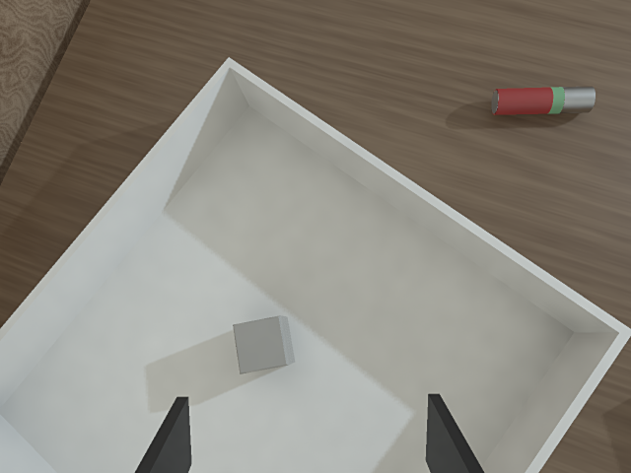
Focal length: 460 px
Q: If the end effector travels 23 cm straight along where it's pointed, does it stop short of the surface at <402, 308>? Write 1 for yes and 0 for no.
A: 0
Q: How far is the cube at <263, 344> in front of your fingers, counting only the gripper's forward direction? Tell me briefly.
A: 15 cm along the approach axis.
Q: With 13 cm more along my pointing direction, would I still be short of the bin at <313, 259>? Write 1 for yes and 0 for no.
A: 1
Q: How do I reposition the tool tip sideways and up or down so it's aimed at the battery at <543, 101>? Tell me briefly.
A: Shift it 16 cm right and 12 cm up.
Q: can u tell if the cube at <263, 344> is left or right of gripper
Tell me briefly.
A: Pretty sure it's left.
